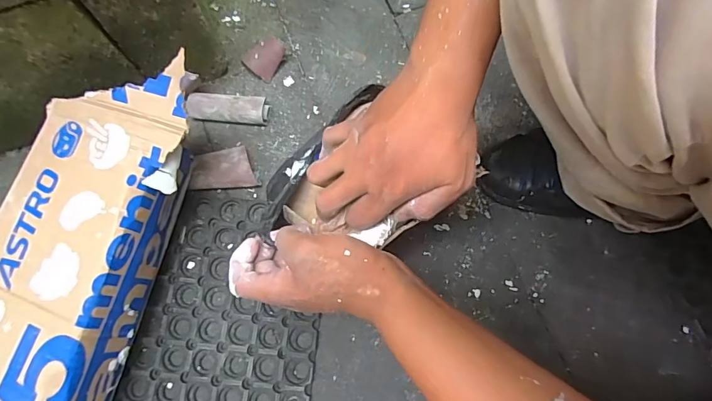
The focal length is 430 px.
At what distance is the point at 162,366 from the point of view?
0.496 m

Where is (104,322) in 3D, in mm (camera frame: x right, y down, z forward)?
(-237, 114, 407)

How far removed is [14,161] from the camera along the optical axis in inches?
22.32

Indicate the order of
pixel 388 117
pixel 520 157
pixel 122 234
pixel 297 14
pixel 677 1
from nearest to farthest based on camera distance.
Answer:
pixel 677 1, pixel 388 117, pixel 122 234, pixel 520 157, pixel 297 14

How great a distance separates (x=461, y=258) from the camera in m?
0.536

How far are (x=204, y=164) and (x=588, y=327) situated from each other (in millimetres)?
507

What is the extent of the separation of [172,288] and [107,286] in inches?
4.79

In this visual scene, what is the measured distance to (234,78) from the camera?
1.963ft

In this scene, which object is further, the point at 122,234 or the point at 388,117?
the point at 122,234

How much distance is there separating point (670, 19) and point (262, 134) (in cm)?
48.0

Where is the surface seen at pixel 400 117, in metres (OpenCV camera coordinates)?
(0.033, -0.061, 0.321)

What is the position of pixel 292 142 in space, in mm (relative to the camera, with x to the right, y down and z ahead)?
(-84, -78, 577)

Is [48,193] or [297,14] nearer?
[48,193]

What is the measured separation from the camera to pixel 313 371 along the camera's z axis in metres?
0.499

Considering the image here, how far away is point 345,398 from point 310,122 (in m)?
0.348

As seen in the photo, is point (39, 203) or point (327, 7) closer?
point (39, 203)

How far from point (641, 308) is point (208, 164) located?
55.4 centimetres

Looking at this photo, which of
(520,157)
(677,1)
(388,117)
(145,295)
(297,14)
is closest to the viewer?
(677,1)

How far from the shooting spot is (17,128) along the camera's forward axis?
531 mm

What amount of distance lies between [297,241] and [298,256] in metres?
0.011

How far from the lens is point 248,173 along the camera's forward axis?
0.541m

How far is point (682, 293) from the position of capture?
505 mm

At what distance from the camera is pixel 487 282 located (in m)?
0.528
